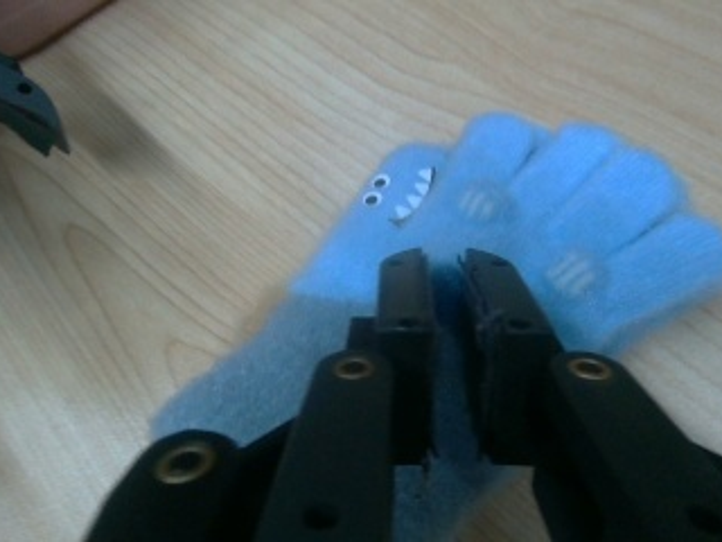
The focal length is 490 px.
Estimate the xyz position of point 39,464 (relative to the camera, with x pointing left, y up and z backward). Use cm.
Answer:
(8.5, -5.1, -13.5)

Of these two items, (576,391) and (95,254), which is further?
(95,254)

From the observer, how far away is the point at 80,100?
19.1cm

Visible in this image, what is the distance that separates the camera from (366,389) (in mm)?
67

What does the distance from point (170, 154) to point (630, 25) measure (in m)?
0.168

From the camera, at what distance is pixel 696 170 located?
5.50 inches

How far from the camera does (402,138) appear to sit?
6.35 inches

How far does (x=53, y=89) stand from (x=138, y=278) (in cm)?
9.9

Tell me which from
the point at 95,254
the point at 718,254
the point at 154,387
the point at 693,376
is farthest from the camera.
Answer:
the point at 95,254

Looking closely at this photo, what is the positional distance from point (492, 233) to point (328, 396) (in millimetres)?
62

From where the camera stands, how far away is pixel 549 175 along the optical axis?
0.119 meters

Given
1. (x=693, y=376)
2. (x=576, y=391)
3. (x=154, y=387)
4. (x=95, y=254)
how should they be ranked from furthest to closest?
(x=95, y=254) → (x=154, y=387) → (x=693, y=376) → (x=576, y=391)

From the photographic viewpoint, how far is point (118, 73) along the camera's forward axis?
0.195 meters

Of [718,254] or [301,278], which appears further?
[301,278]

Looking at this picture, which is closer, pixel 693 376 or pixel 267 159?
pixel 693 376

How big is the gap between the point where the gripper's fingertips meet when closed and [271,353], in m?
0.038

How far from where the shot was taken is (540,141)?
0.132m

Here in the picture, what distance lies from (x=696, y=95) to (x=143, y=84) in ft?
0.639

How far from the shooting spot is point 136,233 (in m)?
0.161

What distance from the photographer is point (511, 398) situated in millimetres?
75

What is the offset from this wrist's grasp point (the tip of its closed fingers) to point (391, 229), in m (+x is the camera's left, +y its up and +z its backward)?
(0.009, 0.017, -0.011)

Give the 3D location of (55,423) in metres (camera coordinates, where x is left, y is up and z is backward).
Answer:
(0.083, -0.042, -0.139)

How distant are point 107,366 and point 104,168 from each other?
0.237 feet

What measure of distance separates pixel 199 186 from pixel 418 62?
0.288 feet

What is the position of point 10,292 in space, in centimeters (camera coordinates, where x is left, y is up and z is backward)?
(10.9, -0.7, -15.9)

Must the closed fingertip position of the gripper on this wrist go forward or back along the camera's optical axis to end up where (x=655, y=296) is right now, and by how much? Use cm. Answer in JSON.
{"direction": "back", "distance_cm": 1.8}

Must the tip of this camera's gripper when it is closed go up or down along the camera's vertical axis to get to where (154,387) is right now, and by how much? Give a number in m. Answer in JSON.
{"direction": "down", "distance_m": 0.026}
